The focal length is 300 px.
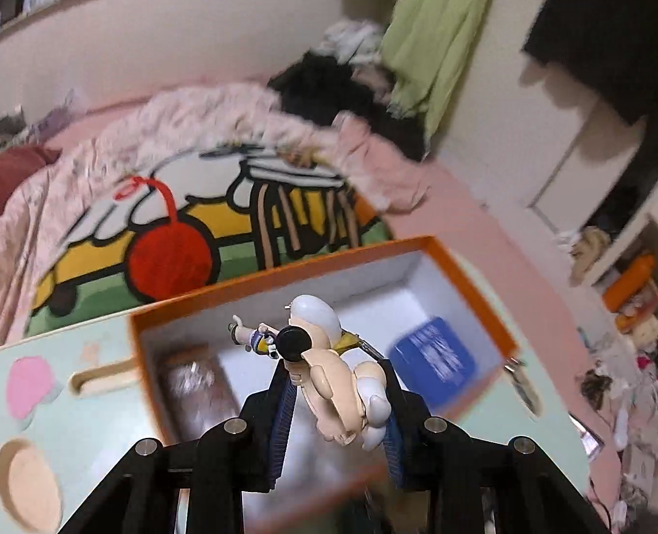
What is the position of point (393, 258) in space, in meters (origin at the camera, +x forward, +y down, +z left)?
(0.242, -0.007, -0.052)

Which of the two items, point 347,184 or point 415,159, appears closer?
point 347,184

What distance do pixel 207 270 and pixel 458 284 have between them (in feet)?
0.686

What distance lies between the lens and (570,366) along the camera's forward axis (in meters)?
0.530

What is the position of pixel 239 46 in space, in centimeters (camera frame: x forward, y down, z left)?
(94.4, -91.3, 36.1)

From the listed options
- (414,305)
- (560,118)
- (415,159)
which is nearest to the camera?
(414,305)

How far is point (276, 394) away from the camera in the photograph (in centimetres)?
8.1

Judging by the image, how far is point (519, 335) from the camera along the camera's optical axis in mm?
292

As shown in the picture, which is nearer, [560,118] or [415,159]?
[560,118]

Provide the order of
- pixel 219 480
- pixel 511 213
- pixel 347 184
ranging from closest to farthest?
pixel 219 480 → pixel 347 184 → pixel 511 213

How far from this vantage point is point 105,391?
15.1cm

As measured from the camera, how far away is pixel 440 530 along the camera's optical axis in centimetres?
3.5

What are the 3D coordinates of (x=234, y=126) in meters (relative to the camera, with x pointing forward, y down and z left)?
(0.593, -0.317, 0.210)

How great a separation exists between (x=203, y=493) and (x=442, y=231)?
76.2 cm

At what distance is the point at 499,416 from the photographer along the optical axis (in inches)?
8.58

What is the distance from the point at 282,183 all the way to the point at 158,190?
0.375ft

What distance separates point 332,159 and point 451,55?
0.653 meters

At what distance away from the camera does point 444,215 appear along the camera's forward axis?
2.581 ft

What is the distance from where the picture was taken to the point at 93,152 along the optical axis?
548 millimetres

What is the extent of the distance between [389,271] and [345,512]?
0.193 meters

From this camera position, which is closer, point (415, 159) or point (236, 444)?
point (236, 444)

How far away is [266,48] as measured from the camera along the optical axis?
99.8 cm

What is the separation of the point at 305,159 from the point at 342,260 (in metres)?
0.156
